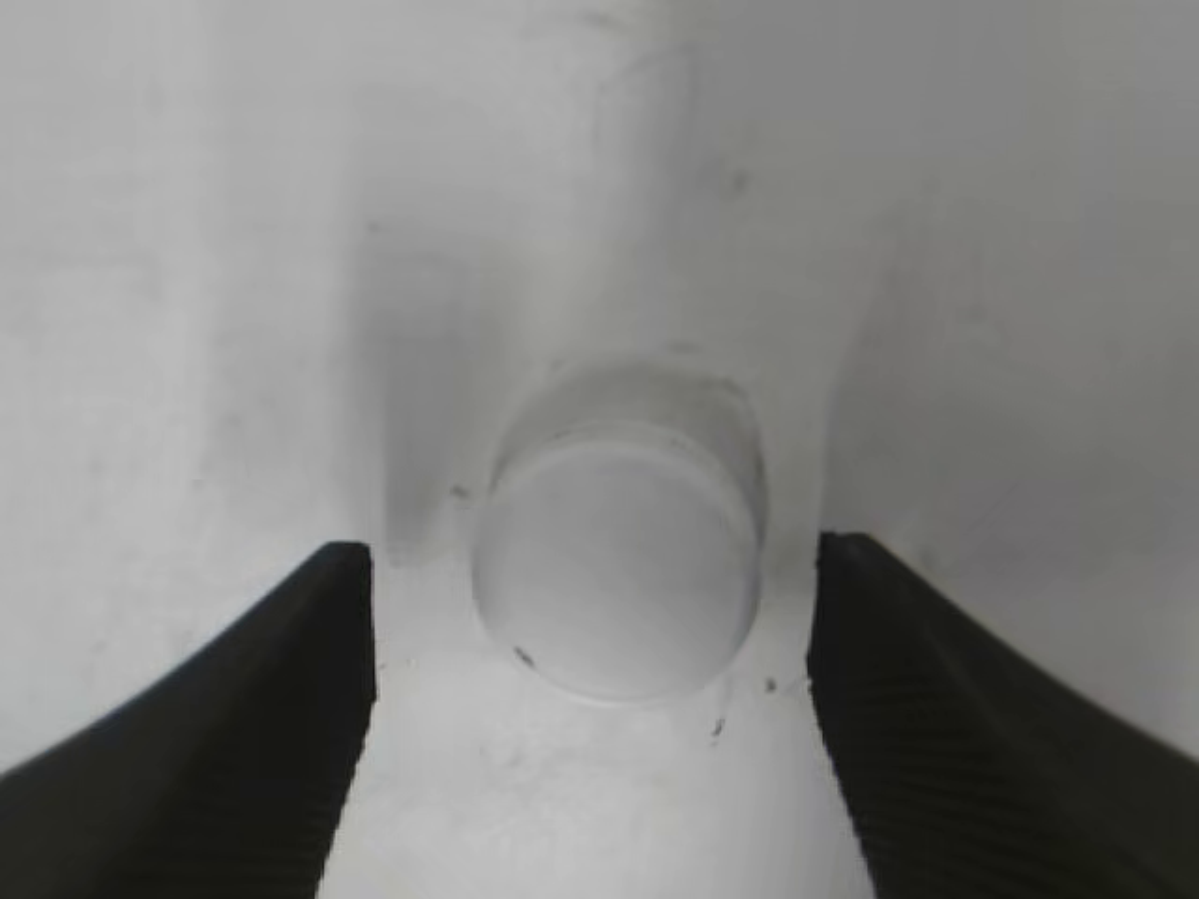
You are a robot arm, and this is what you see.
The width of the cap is 3.9cm.
